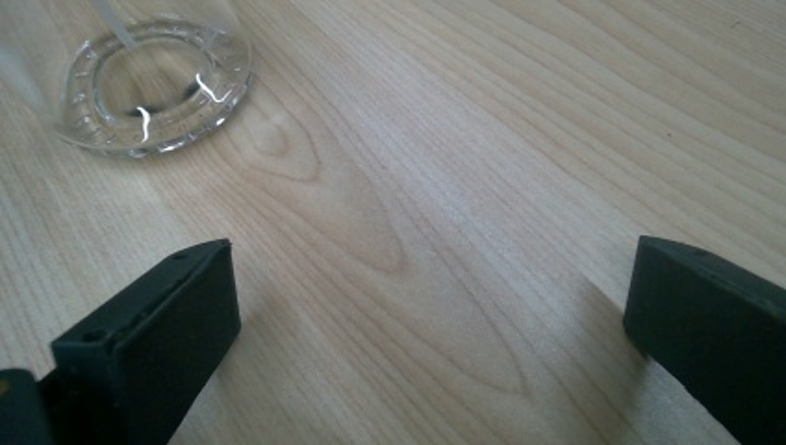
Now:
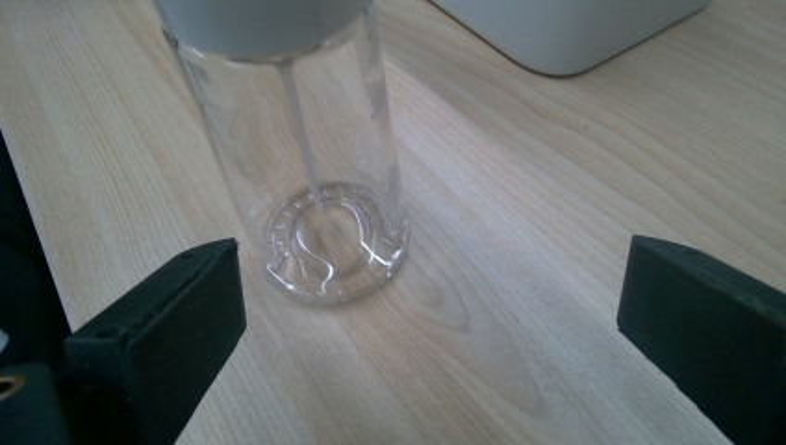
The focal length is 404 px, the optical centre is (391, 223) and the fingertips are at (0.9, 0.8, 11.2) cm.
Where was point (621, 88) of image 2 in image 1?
out of view
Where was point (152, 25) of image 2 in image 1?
out of view
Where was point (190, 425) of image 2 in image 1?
out of view
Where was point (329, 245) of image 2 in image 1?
[144, 88]
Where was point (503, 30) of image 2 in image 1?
out of view
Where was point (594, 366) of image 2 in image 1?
[478, 214]
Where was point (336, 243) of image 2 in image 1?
[153, 85]
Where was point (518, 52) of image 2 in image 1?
out of view
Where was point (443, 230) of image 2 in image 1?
[301, 70]
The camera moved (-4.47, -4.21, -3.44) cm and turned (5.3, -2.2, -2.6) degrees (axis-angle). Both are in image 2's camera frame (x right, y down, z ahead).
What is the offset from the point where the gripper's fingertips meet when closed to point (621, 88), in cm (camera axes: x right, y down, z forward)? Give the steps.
Same point in image 1: out of view, so can't triangulate
Estimated depth ≈ 22.1 cm
Right of the camera ≈ 12.8 cm
Down from the camera ≈ -7.5 cm
From the fingertips = (right, down, depth) − fingertips = (12.8, -7.5, 22.1) − (0.9, 0.8, 11.2) = (11.9, -8.3, 10.9) cm
Between the fingers? no
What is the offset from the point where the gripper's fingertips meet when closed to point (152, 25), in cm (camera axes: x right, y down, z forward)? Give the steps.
Same point in image 1: out of view, so can't triangulate
Estimated depth ≈ 25.8 cm
Right of the camera ≈ -15.4 cm
Down from the camera ≈ -12.9 cm
From the fingertips = (right, down, depth) − fingertips = (-15.4, -12.9, 25.8) − (0.9, 0.8, 11.2) = (-16.3, -13.7, 14.6) cm
Between the fingers? no
